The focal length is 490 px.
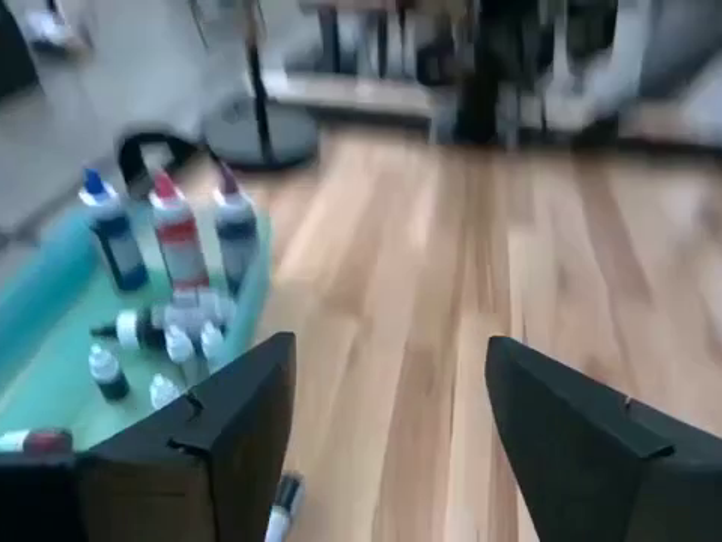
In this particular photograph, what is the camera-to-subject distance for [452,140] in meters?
0.73

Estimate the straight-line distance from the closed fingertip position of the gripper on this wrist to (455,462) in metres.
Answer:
0.25

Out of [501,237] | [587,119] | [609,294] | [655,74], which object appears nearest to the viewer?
[609,294]

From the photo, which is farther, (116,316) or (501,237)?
(501,237)

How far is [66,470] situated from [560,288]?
19.35 inches

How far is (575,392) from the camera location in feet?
0.25

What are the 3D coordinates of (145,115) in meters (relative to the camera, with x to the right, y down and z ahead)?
(-1.308, -0.942, 2.933)

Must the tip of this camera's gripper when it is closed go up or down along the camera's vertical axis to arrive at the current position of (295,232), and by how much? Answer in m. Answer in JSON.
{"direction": "up", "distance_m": 0.063}

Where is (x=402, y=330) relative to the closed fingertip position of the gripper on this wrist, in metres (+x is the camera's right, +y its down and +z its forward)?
(0.027, 0.032, 0.319)

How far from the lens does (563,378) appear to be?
0.272 ft

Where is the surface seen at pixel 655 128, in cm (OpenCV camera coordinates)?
(42.8, -20.7, 70.9)

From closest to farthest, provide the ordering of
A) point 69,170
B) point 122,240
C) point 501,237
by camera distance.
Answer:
1. point 122,240
2. point 501,237
3. point 69,170

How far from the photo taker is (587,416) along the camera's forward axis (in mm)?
69

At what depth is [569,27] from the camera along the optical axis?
487mm

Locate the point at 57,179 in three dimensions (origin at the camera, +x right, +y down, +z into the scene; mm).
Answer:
(-1461, -438, 2321)

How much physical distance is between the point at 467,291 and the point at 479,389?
0.381 ft

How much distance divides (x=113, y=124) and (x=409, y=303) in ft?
9.66

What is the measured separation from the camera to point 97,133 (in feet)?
8.97

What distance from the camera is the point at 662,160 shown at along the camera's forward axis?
69.1 centimetres

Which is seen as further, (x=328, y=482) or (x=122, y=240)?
(x=122, y=240)

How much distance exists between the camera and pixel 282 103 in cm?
78.8

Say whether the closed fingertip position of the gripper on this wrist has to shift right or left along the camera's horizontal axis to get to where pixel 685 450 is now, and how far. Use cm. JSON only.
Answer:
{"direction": "right", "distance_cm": 3.1}

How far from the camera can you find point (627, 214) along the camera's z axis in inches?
22.85

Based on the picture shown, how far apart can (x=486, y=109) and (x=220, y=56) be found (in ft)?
12.13

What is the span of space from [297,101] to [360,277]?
1.414 feet

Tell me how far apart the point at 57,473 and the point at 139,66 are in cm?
421.9

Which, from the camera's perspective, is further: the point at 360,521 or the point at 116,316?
the point at 116,316
